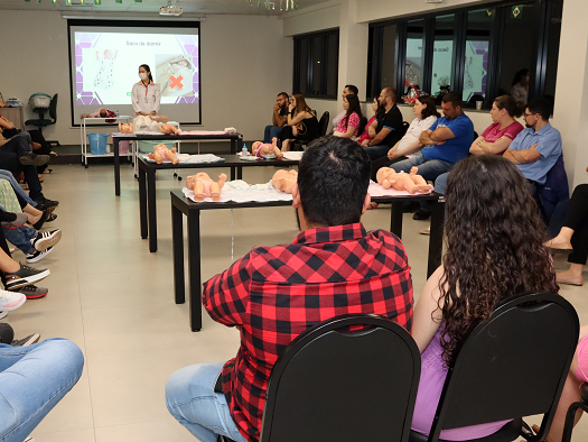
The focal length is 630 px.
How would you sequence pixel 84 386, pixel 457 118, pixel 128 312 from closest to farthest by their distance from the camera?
pixel 84 386 → pixel 128 312 → pixel 457 118

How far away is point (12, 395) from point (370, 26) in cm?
901

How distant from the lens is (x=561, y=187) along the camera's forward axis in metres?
4.99

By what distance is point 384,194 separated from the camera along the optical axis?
12.5ft

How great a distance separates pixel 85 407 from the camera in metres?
2.51

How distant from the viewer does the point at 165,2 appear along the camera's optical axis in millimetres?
10359

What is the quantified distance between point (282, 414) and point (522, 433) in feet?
2.63

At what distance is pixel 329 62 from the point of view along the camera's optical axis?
11.1 m

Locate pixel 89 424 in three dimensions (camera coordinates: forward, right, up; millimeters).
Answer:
(2386, -790, -784)

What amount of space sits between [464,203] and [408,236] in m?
4.05

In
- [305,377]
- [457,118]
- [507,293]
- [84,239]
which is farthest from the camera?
[457,118]

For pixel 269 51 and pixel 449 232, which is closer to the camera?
pixel 449 232

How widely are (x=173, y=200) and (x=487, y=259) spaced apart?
7.96 feet

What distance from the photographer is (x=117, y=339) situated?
319 cm

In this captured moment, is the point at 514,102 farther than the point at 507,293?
Yes

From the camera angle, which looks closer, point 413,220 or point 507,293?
point 507,293

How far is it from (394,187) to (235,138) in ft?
12.5

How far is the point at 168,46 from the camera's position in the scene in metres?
12.0

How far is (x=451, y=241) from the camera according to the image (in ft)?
5.46

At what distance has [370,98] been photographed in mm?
9951

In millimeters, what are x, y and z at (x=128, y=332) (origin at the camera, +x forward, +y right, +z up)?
(3288, -877, -590)

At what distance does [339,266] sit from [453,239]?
1.22 ft

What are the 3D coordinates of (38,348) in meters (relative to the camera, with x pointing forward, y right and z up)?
(1.80, -0.75, -0.37)
